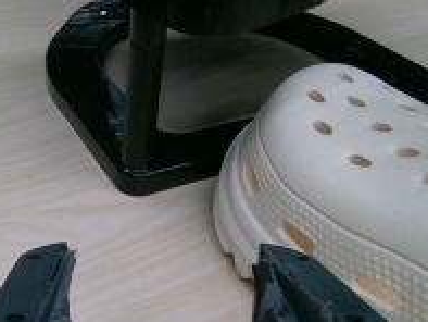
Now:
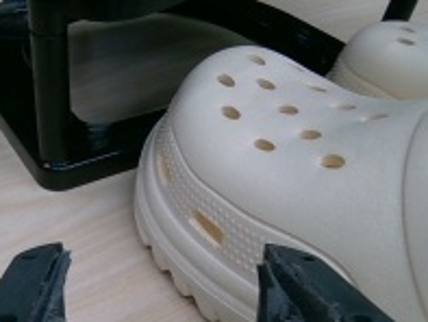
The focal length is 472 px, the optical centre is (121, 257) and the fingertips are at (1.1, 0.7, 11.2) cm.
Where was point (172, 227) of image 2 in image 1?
[258, 236]
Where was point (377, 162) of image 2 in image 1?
out of view
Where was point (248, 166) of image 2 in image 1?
[344, 180]
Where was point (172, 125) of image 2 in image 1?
[261, 137]
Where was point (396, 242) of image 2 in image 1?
out of view
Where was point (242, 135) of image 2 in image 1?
[336, 150]
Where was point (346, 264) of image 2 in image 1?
out of view
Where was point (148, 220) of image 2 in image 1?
[231, 228]
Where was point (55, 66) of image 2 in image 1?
[148, 76]
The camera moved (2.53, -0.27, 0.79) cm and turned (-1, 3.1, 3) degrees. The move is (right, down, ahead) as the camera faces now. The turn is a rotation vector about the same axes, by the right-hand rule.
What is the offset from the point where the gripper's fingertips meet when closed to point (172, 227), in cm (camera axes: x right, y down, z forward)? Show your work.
Match in image 1: (258, 236)
Lens distortion: small
With the camera's turn undone = (258, 236) rotated by (1, -3.1, -3) degrees = (229, 222)
Disparity in x = 229 − 172 = 57 px
Pixels from centre = 229 − 121 = 108 px
Depth = (focal length × move right − pixels from centre × move ahead) / disparity = (472 × 2.53 − 108 × 0.79) / 57 = (1194.16 − 85.32) / 57 = 1108.84 / 57 = 19.5 cm
Right of the camera = (x − centre x) × depth / focal length = (172 − 121) × 19.5 / 472 = 2.1 cm
Down from the camera = (y − centre y) × depth / focal length = (227 − 257) × 19.5 / 472 = -1.2 cm
Offset = (right, down, depth) − fingertips = (2.1, -1.2, 19.5) − (1.1, 0.7, 11.2) = (1.0, -1.9, 8.3) cm
Between the fingers? no
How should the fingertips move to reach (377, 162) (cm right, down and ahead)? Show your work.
Match in image 1: out of view, so can't triangulate
Depth by eye ≈ 13.6 cm
Right of the camera = (x − centre x) × depth / focal length = (377 − 121) × 13.6 / 472 = 7.4 cm
Down from the camera = (y − centre y) × depth / focal length = (162 − 257) × 13.6 / 472 = -2.7 cm
Offset = (right, down, depth) − fingertips = (7.4, -2.7, 13.6) − (1.1, 0.7, 11.2) = (6.3, -3.4, 2.4) cm
Between the fingers? no
